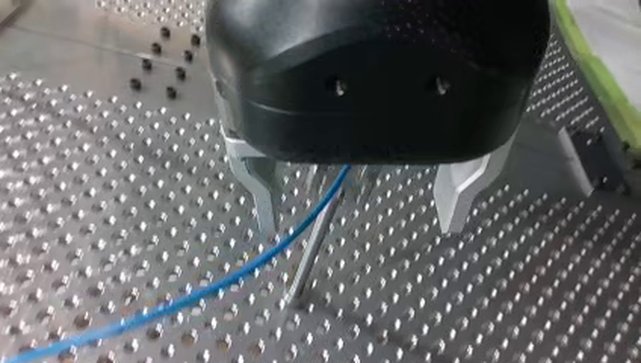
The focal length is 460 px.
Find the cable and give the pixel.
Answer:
(229, 282)

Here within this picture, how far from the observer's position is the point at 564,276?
0.385m

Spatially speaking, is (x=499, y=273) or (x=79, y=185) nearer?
(x=79, y=185)

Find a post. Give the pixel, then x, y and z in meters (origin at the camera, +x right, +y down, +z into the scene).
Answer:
(313, 251), at (-0.007, 0.032, 0.265)

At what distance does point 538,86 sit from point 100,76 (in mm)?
504

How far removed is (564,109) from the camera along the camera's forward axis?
0.564 meters

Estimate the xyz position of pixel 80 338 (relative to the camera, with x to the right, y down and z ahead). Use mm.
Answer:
(-135, 79, 255)

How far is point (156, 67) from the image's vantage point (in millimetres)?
427

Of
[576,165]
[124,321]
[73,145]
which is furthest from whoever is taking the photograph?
[576,165]

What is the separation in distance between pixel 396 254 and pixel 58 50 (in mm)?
344

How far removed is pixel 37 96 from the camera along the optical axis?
1.204 ft

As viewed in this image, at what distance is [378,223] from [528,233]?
0.144m

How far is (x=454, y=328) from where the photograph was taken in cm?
32.1

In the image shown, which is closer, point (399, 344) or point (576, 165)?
point (399, 344)

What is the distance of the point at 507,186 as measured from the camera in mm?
441

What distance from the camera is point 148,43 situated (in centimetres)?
44.9

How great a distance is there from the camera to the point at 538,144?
19.78 inches

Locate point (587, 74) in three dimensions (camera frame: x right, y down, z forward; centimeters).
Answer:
(36.6, -16.9, 64.5)

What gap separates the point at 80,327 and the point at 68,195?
98 millimetres
